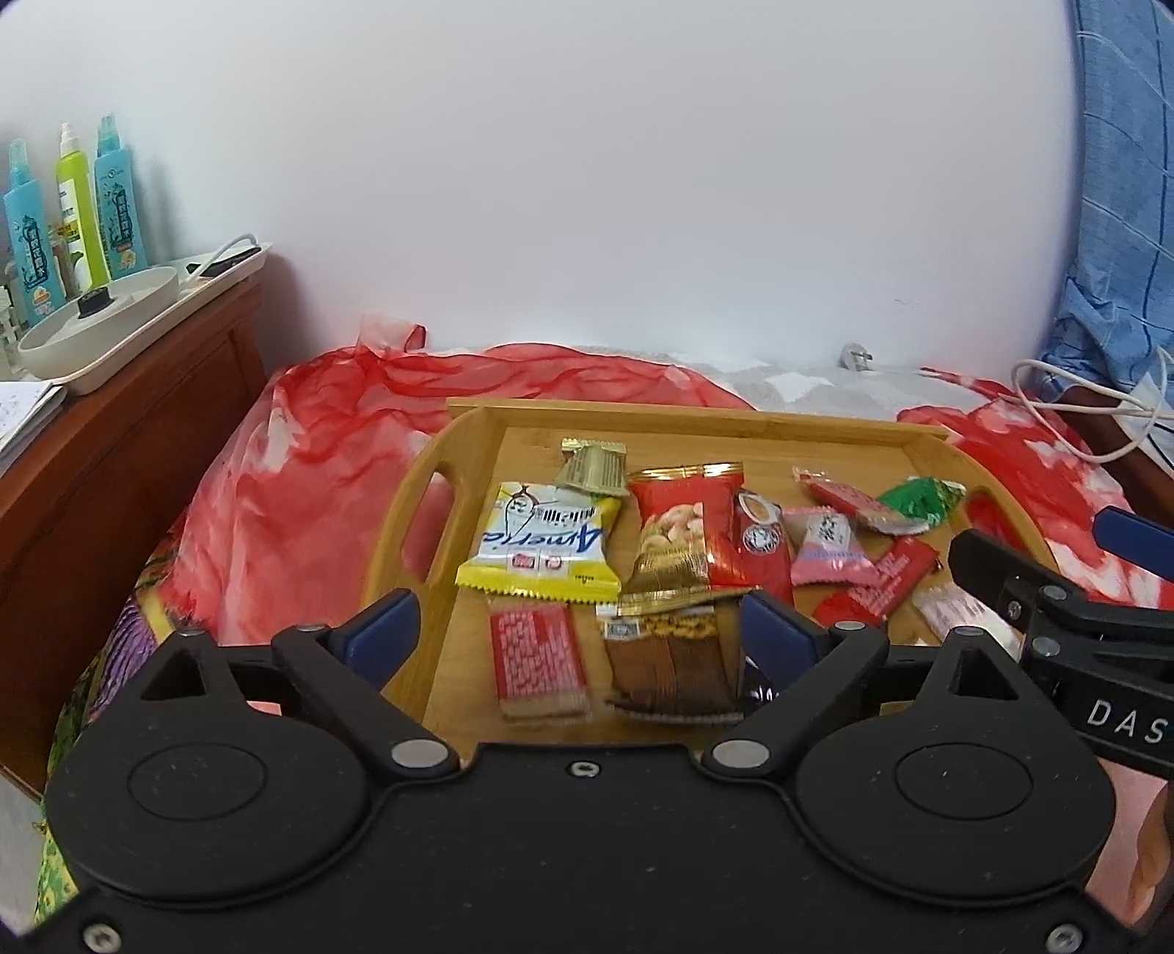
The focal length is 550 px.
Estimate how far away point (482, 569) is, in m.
0.242
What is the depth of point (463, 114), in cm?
42.3
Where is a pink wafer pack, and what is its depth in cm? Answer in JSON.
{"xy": [540, 665], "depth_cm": 21.2}
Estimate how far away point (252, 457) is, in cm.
36.2
